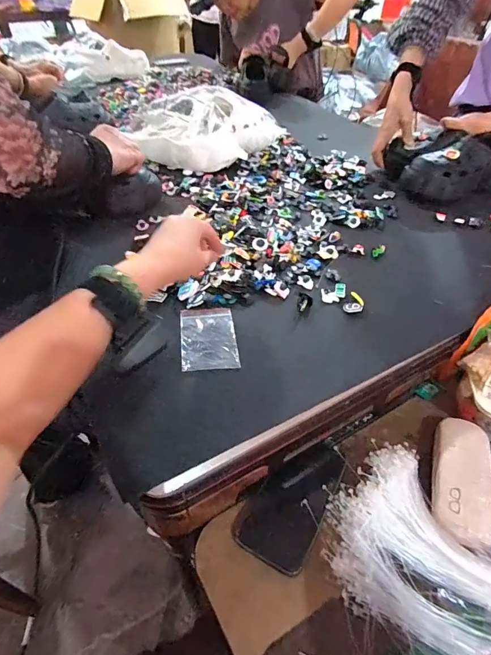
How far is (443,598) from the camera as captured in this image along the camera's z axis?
0.39 m

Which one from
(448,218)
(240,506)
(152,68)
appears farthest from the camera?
(152,68)

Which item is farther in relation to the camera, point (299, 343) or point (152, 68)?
point (152, 68)

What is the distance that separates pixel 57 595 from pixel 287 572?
83.9cm

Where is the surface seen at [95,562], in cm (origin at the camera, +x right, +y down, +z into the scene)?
(-38.9, 61.1, 98.3)

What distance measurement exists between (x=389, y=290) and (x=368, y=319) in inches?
2.77

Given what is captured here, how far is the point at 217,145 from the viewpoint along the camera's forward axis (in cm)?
80.0

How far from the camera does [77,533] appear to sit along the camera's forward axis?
1.03 metres

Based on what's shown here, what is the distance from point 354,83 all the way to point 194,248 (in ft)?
8.52

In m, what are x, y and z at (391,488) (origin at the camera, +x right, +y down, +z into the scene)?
(0.163, 0.180, 0.430)

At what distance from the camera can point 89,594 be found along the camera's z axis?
93.9 centimetres

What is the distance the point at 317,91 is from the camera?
1642mm

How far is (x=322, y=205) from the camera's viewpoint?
29.88 inches

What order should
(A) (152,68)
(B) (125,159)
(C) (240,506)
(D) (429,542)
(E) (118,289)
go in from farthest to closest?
1. (A) (152,68)
2. (B) (125,159)
3. (C) (240,506)
4. (D) (429,542)
5. (E) (118,289)

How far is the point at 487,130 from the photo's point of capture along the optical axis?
0.79 meters

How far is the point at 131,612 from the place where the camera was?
3.013ft

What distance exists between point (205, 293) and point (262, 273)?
0.315ft

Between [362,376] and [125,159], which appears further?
[125,159]

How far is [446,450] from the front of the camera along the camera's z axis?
0.48m

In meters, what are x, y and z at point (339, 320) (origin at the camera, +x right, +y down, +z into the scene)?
(0.129, -0.010, 0.527)

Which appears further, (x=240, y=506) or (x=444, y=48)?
(x=444, y=48)

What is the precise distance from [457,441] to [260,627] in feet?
1.03

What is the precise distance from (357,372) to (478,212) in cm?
48.0
